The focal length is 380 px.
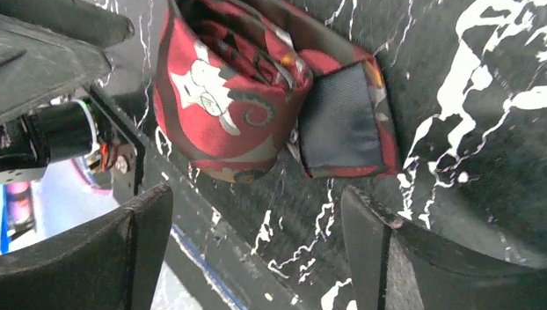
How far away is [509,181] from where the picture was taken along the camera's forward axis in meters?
0.15

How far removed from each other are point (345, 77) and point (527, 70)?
0.245 ft

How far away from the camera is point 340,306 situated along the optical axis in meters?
0.24

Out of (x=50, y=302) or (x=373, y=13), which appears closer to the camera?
(x=50, y=302)

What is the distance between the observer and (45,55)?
0.17 metres

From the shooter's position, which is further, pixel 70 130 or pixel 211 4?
pixel 70 130

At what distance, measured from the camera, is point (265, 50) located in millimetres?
199

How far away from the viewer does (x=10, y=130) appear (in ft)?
1.14

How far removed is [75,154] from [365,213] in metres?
0.39

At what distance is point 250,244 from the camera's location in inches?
11.48

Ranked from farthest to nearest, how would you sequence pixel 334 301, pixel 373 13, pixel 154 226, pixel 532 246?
pixel 334 301, pixel 373 13, pixel 532 246, pixel 154 226

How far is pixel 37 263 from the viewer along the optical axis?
2.84 inches

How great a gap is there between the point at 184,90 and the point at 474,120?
130mm

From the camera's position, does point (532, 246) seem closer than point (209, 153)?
Yes

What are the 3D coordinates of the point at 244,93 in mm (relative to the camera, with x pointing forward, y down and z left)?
(167, -27, 13)

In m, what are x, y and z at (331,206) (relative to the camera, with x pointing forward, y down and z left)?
(0.224, 0.030, -0.034)

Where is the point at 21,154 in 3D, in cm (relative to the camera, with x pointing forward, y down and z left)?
(34.9, 0.0, 23.2)

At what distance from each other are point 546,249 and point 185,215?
0.925 feet

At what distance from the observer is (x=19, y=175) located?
14.35 inches

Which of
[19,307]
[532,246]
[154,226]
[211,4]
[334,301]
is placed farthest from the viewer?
[334,301]

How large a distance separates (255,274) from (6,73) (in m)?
0.21

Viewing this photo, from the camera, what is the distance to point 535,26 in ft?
0.44
